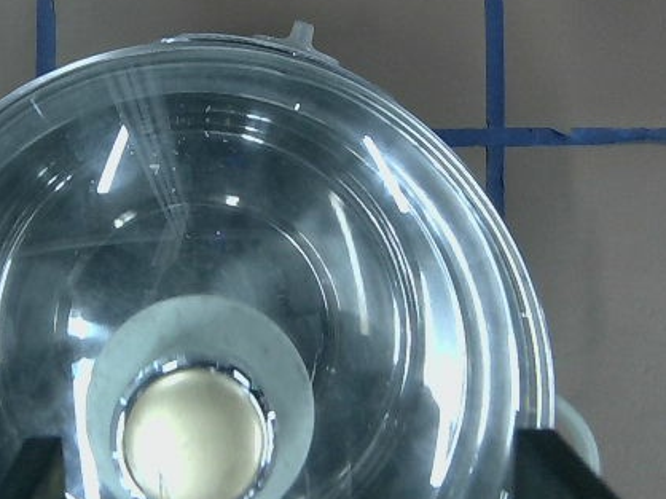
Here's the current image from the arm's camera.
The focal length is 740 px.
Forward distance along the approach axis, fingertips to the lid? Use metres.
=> 0.193 meters
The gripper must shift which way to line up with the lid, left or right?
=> left
